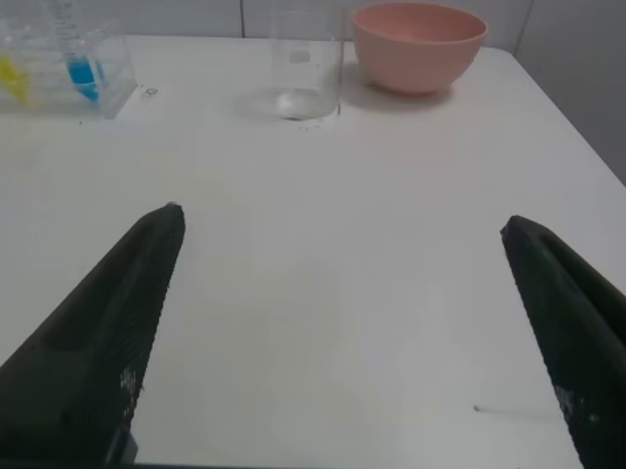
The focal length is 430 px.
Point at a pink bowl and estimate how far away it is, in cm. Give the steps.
Pixel: (438, 45)
Edges: (356, 48), (478, 48)
Span in the image = 478 - 356 = 122 px
Actual span: about 12.4 cm
Depth = focal length * actual span / span in the image = 430 * 12.4 / 122 = 43.7 cm
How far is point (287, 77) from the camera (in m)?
0.452
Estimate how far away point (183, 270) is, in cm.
28.9
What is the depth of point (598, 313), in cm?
8.7
